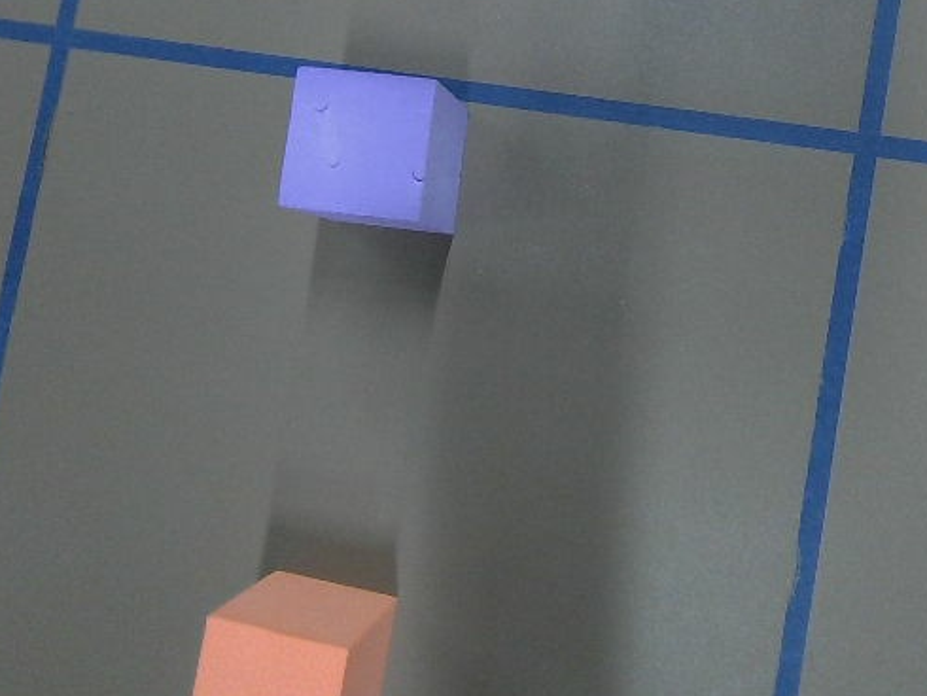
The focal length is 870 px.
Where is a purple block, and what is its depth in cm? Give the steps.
Pixel: (373, 150)
Endpoints: (287, 137), (462, 159)
Size in pixels = sqrt((462 - 287)^2 + (159 - 137)^2) = 176 px
Real size: about 7.9 cm
Depth = focal length * real size / size in pixels = 870 * 7.9 / 176 = 39.1 cm
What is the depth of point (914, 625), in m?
0.377
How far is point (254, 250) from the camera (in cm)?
42.5
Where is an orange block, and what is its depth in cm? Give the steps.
Pixel: (296, 636)
Endpoints: (203, 635), (390, 635)
Size in pixels = 390 - 203 = 187 px
Real size: about 8.1 cm
Depth = focal length * real size / size in pixels = 870 * 8.1 / 187 = 37.7 cm
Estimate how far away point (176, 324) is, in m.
0.427
